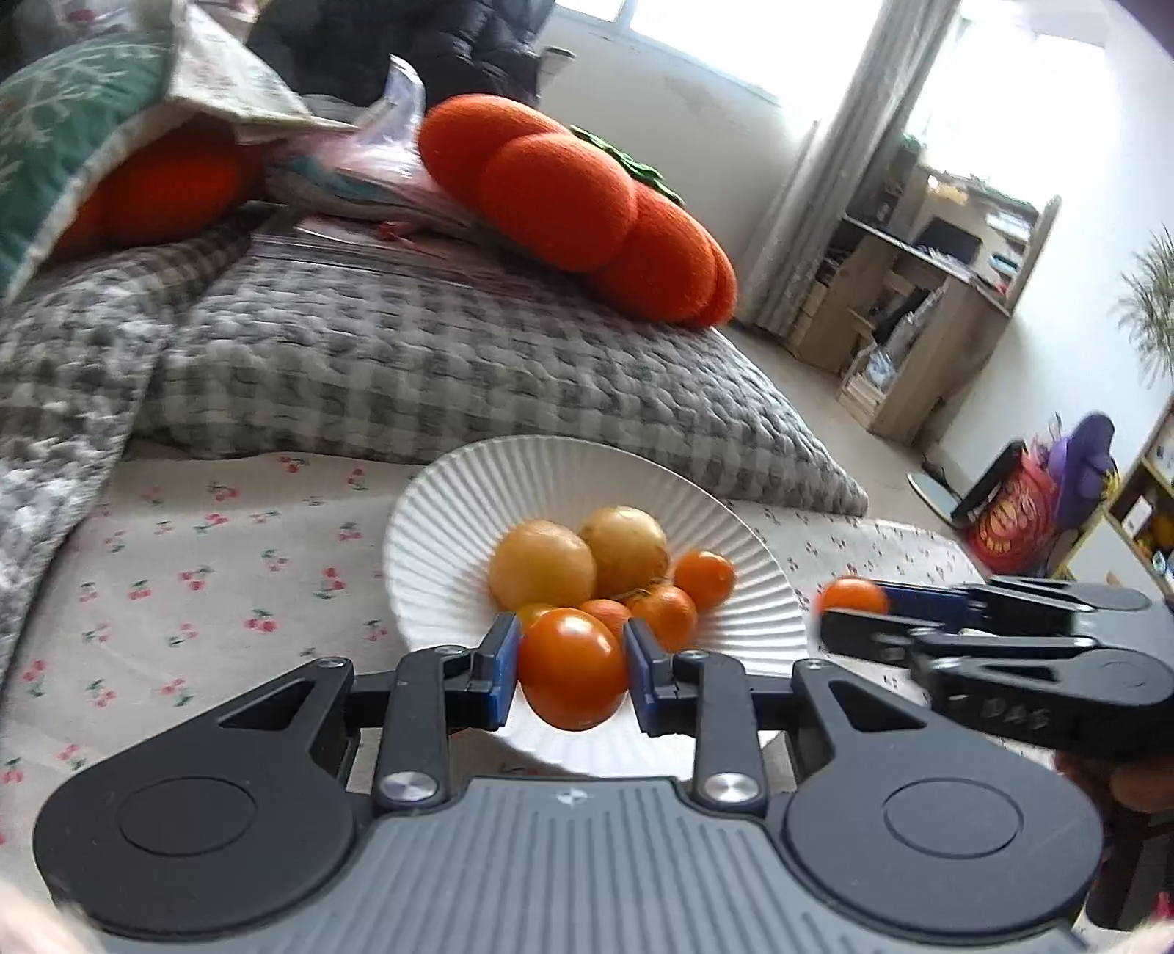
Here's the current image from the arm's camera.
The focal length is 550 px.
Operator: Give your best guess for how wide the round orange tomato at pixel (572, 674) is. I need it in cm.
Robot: 3 cm.
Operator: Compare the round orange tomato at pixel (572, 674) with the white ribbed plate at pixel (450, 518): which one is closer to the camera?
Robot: The round orange tomato.
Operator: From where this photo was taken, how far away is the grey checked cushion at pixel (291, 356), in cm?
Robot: 28 cm.
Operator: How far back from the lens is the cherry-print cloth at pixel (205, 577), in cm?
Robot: 22 cm.
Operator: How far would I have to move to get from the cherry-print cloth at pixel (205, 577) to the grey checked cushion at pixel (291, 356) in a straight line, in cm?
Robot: 14 cm.
